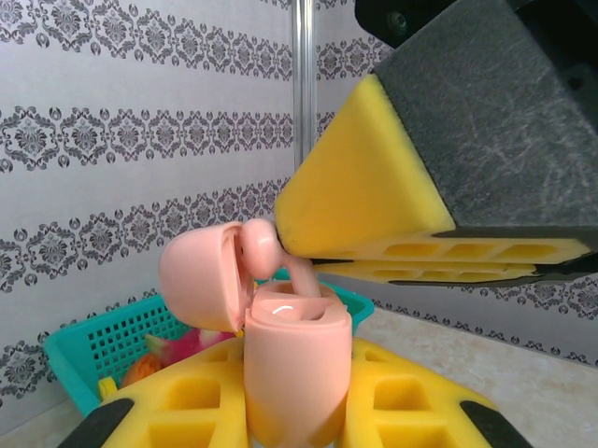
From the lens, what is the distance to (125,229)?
520mm

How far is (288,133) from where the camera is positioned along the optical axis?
30.97 inches

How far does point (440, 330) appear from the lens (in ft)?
2.064

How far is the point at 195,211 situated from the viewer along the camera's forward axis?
0.617m

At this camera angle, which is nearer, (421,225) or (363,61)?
(421,225)

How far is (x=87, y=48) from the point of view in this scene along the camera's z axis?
1.471 feet

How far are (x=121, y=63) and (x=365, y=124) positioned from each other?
51.9 cm

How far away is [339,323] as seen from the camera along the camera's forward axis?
64mm

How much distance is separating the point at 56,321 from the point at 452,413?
1.718 ft

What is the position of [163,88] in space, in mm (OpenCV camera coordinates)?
(-190, -205, 540)

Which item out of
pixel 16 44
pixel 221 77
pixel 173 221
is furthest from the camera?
pixel 221 77

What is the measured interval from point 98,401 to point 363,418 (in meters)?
0.352

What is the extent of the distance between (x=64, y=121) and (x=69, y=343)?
271 mm

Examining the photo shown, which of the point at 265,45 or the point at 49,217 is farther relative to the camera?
the point at 265,45

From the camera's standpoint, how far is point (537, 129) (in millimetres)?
63

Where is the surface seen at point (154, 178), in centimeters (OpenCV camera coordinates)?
(-20.6, -7.2, 54.8)

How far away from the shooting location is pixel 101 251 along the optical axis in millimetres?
497

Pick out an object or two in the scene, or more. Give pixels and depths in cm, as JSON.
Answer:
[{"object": "case lid", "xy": [198, 277], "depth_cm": 7.1}, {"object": "pink earbud", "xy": [263, 243], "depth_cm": 8.3}, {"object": "pink charging case", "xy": [296, 360], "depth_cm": 6.2}]
